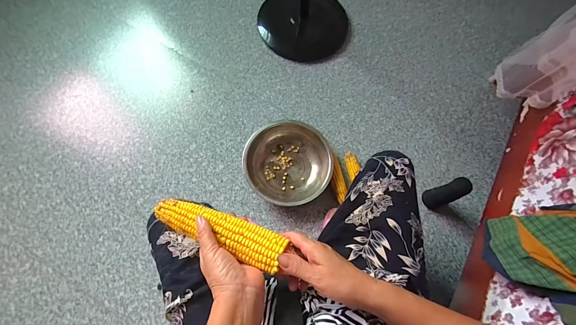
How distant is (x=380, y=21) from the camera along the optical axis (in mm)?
1175

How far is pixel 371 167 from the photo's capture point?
1.847 feet

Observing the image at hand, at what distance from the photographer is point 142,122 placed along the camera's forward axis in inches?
38.36

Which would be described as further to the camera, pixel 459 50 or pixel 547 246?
pixel 459 50

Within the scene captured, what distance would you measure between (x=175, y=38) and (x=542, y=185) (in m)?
1.277

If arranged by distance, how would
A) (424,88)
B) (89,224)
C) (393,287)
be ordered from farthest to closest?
(424,88) → (89,224) → (393,287)

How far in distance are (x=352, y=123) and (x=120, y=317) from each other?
3.110 ft

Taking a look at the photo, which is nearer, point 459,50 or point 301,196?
point 301,196

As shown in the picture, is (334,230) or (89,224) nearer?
(334,230)

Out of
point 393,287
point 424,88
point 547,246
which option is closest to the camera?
point 393,287

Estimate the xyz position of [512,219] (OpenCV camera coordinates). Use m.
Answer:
(0.457, 0.116, 0.551)

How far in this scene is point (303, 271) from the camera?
31.7 cm

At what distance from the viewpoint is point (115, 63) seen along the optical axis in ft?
3.481

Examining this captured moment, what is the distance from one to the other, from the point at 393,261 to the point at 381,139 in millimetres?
606

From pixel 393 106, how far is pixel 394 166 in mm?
593

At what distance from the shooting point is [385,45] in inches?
44.59

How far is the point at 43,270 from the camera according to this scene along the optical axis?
80.3 cm

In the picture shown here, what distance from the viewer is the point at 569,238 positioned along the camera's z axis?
1.479ft

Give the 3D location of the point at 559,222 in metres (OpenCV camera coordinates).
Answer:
(0.480, 0.106, 0.478)

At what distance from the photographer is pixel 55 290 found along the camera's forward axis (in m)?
0.788

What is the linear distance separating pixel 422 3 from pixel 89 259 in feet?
5.323

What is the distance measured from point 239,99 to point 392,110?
1.905 ft

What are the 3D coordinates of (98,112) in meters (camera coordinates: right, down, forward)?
(-0.694, -0.181, 0.989)
